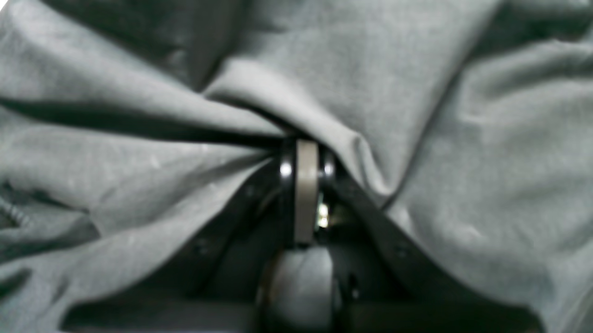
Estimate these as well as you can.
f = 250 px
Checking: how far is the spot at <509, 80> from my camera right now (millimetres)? 119
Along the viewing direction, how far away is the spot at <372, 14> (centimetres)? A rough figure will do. 11
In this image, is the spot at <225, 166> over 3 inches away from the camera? Yep.
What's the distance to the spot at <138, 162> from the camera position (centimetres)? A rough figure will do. 11
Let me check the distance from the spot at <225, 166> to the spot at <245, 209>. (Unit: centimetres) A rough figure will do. 4
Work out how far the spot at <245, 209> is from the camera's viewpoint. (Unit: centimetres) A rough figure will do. 8
